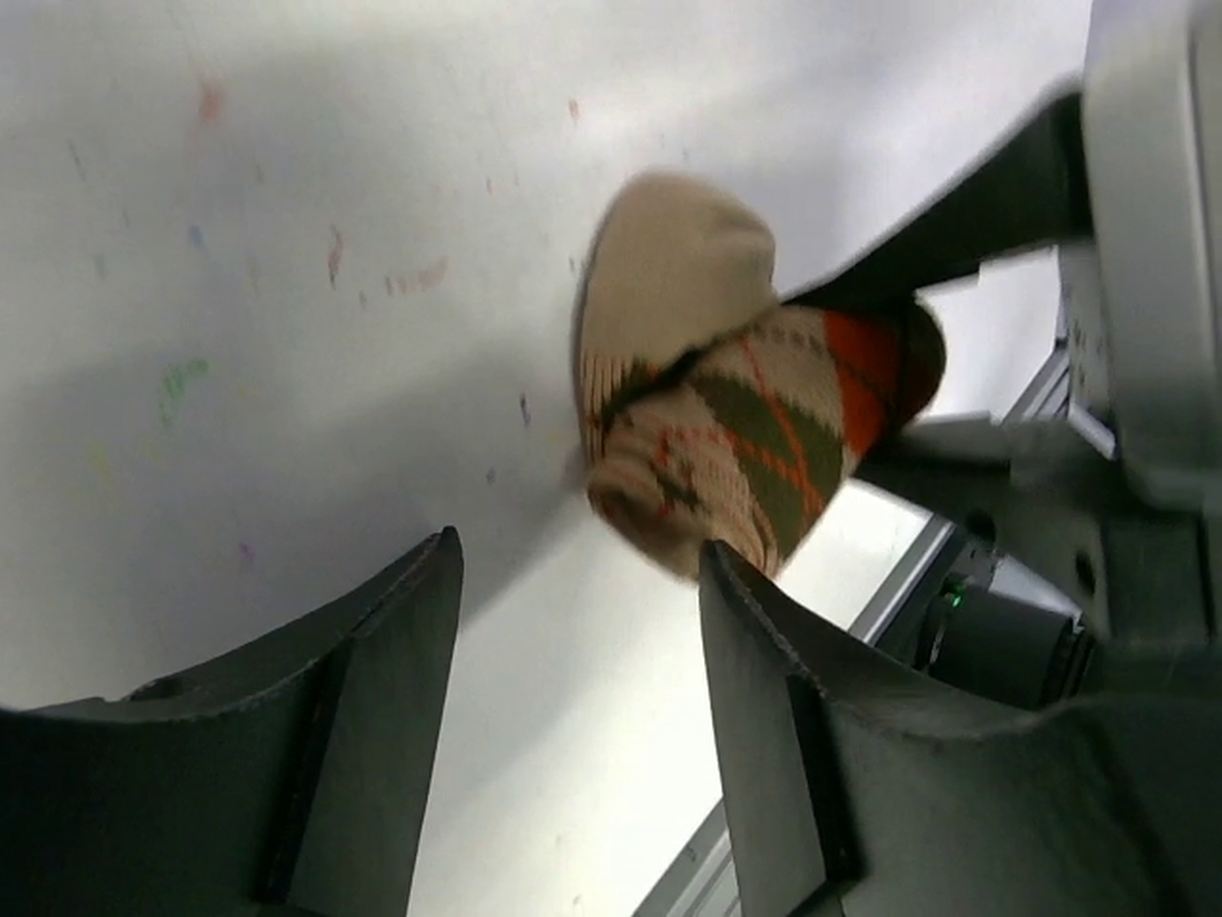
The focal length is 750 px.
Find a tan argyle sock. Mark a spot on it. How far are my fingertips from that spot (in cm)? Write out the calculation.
Where the fingertips would meet: at (578, 552), depth ≈ 14.9 cm
Tan argyle sock: at (736, 405), depth ≈ 15.6 cm
Forward = object depth - fingertip depth = 15.6 - 14.9 = 0.7 cm
Right of the fingertips ≈ 3.2 cm
Down from the fingertips ≈ -3.0 cm
Distance = √(forward² + right² + down²) = √(0.7² + 3.2² + (-3.0)²) = 4.4 cm
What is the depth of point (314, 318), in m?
0.123
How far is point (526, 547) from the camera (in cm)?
17.0
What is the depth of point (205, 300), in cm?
11.0
